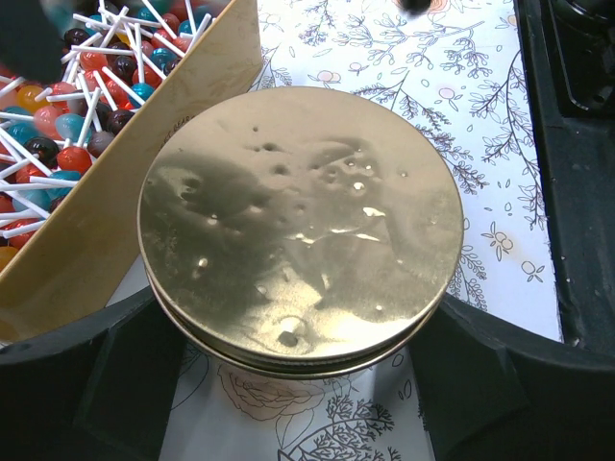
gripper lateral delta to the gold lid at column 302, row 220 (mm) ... right: 2
